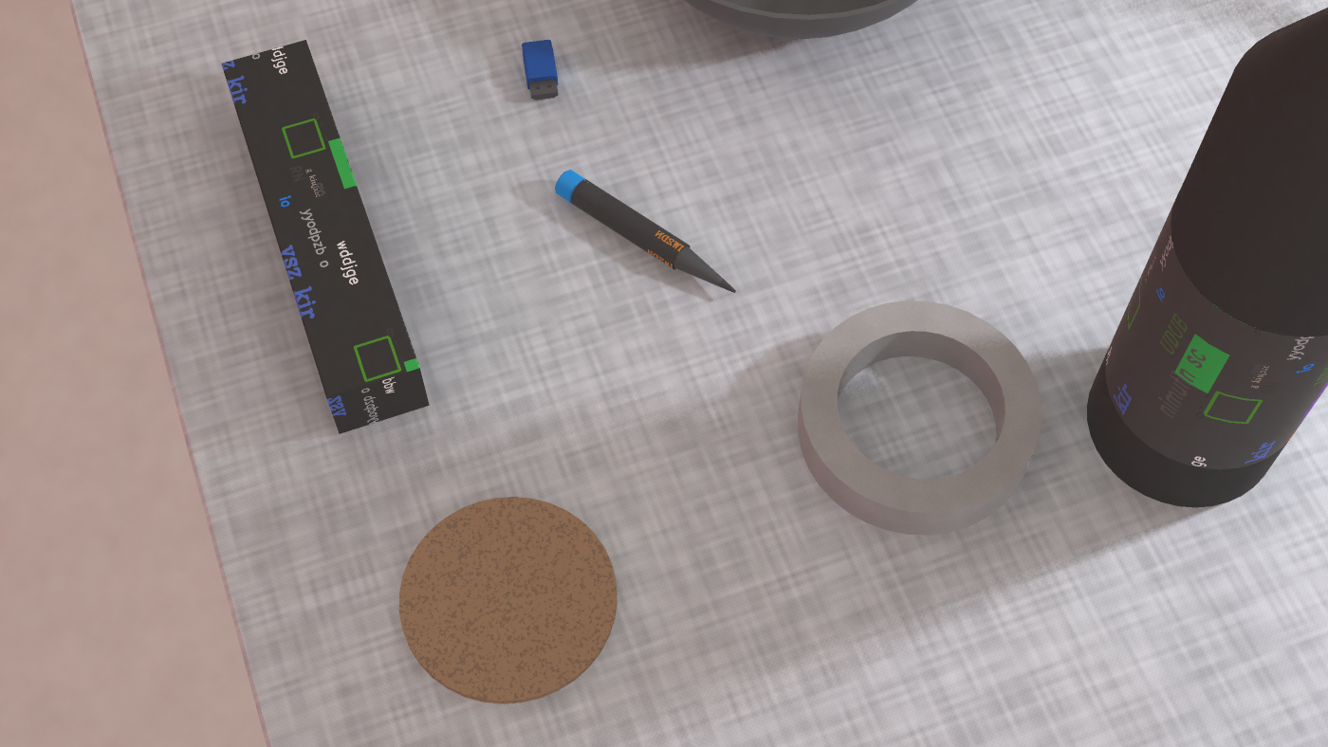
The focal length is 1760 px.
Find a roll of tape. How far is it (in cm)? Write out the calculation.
Position in the image: (947, 346)
Edges: (801, 394), (1036, 441)
Size in pixels = √((1036 − 801)² + (441 − 394)²) = 240 px
Physical size ≈ 10.7 cm
Depth = focal length × physical size ÷ size in pixels = 1760 × 10.7 ÷ 240 = 78.5 cm
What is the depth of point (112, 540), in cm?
175.0
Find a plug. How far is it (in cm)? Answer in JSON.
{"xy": [540, 69], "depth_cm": 90.5}
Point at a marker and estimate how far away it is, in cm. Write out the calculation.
Position in the image: (635, 227)
Edges: (558, 178), (735, 291)
Size in pixels = √((735 − 558)² + (291 − 178)²) = 210 px
Physical size ≈ 10.6 cm
Depth = focal length × physical size ÷ size in pixels = 1760 × 10.6 ÷ 210 = 88.8 cm
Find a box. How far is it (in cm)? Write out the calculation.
Position in the image: (325, 238)
Edges: (279, 248), (368, 220)
Size in pixels = √((368 − 279)² + (248 − 220)²) = 93 px
Physical size ≈ 4.3 cm
Depth = focal length × physical size ÷ size in pixels = 1760 × 4.3 ÷ 93 = 81.4 cm
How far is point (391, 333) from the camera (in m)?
0.798
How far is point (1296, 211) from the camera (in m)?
0.602
